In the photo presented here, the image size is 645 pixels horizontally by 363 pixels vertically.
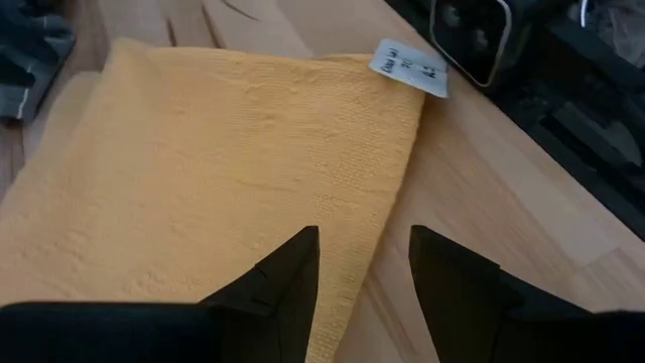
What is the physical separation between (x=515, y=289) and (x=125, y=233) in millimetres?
195

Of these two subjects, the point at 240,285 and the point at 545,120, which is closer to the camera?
the point at 240,285

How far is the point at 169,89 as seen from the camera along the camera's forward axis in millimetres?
211

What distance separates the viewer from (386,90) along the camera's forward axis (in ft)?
0.561

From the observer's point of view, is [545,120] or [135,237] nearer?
[545,120]

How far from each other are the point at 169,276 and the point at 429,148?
0.485 feet

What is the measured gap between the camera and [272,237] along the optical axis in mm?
165

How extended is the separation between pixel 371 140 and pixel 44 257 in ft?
0.659

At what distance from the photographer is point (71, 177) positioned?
0.207 meters

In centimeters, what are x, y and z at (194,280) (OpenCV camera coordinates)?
(-6.7, 4.9, 16.5)

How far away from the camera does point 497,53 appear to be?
13.1cm

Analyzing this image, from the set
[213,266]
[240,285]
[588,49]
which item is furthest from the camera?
[213,266]

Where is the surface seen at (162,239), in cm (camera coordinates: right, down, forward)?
(-8.9, 3.0, 17.8)

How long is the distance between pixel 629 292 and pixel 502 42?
0.337 feet

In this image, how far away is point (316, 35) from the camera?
214mm

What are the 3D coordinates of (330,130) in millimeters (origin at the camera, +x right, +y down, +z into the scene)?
(2, -29, 177)

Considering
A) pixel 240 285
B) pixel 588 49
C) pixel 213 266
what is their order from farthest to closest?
pixel 213 266, pixel 588 49, pixel 240 285

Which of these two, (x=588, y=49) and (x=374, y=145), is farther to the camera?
(x=374, y=145)

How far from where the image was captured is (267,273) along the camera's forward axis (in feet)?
0.231

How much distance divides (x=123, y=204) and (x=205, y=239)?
62 millimetres

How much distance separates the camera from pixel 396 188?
0.157 m

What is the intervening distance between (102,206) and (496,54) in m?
0.223

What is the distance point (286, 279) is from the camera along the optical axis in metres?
0.068
